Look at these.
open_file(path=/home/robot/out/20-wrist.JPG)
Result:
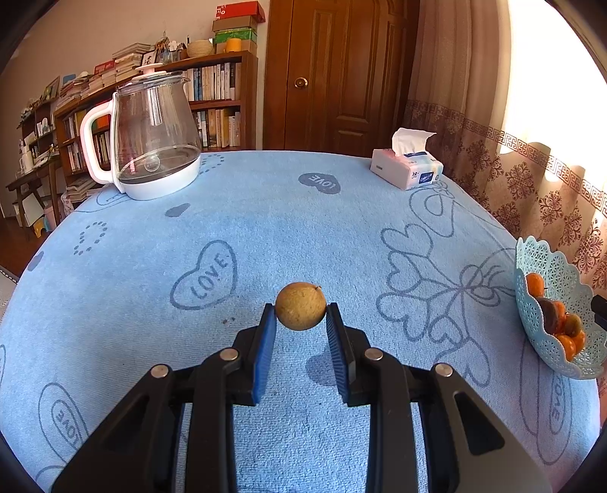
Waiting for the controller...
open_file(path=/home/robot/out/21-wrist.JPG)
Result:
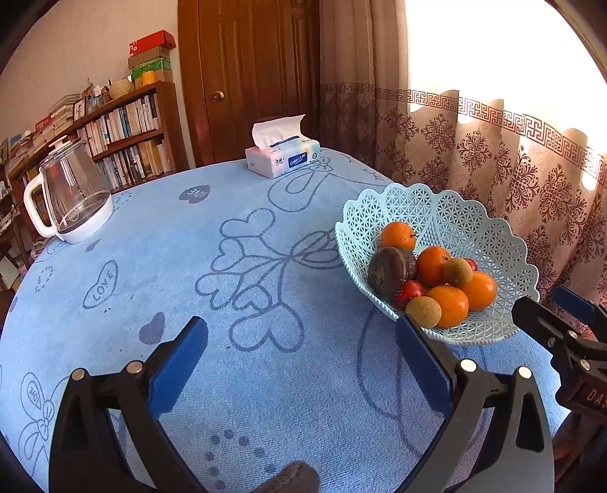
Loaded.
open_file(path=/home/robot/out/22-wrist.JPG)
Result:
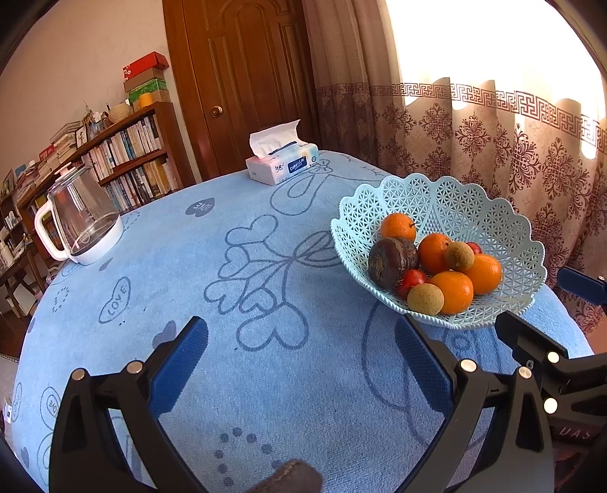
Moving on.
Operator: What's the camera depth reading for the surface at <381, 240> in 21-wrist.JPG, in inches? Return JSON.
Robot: {"value_in": 9.3}
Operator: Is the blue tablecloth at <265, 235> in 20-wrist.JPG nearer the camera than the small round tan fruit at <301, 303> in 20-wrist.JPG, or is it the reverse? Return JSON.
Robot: {"value": "small round tan fruit"}
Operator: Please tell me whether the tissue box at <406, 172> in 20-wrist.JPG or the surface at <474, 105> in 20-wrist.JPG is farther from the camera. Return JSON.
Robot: {"value": "surface at <474, 105> in 20-wrist.JPG"}
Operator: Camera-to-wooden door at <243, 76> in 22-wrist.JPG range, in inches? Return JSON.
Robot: {"value_in": 41.1}
